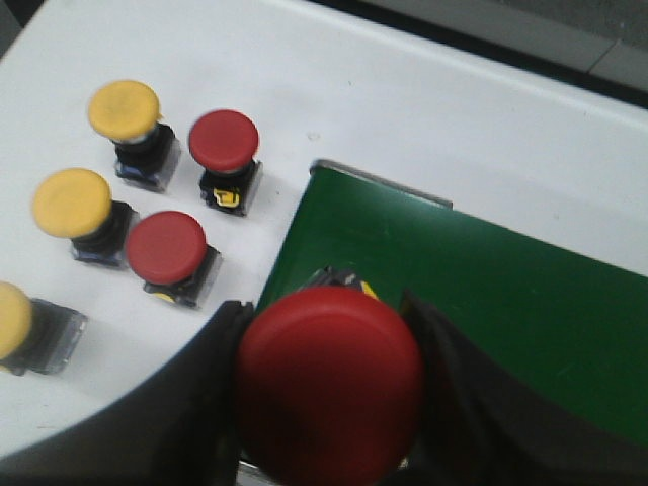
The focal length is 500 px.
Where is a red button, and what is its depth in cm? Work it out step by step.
Location: (167, 243)
Edge pixels: (127, 257), (205, 238)
Size in the image = √((205 - 127)² + (257 - 238)²) = 80 px
Real size ≈ 3.8 cm
Distance = focal length · real size / size in the image = 500 · 3.8 / 80 = 23.8 cm
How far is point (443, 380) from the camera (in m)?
0.09
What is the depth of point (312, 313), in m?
0.10
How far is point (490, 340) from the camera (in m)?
0.25
